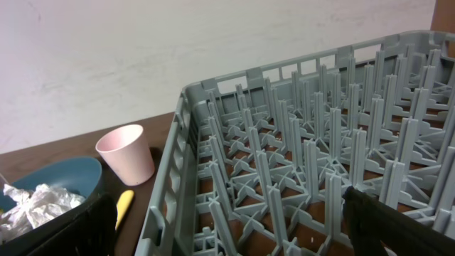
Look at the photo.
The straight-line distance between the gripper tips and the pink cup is 28.9cm.
